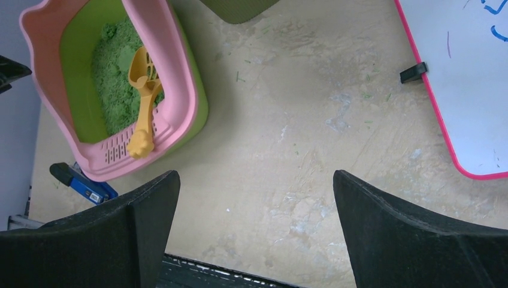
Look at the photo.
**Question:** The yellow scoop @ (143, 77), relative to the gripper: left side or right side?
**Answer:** left

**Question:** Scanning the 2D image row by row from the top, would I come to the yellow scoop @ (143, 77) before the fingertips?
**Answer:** yes

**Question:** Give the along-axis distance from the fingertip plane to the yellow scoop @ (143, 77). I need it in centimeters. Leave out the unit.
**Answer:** 27.0

